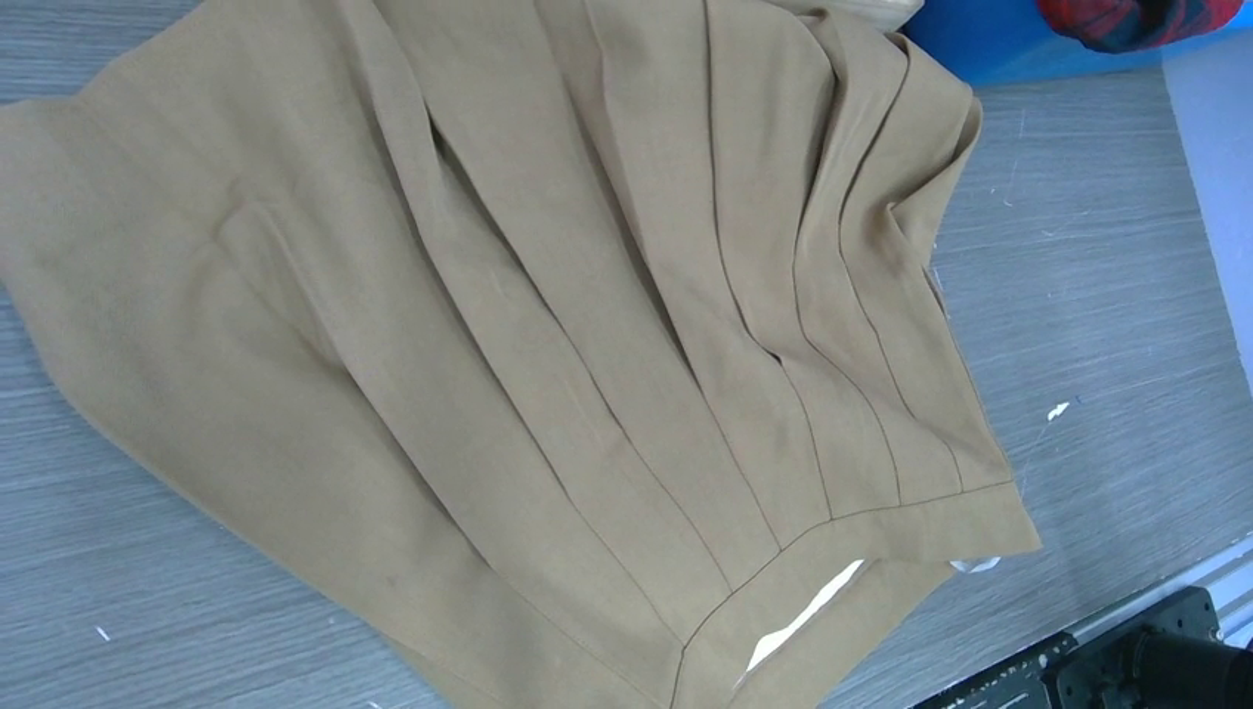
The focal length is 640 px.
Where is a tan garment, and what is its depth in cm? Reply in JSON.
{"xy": [463, 265], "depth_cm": 29.9}
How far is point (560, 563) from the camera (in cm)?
32.2
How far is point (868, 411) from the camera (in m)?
0.386
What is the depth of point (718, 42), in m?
0.322
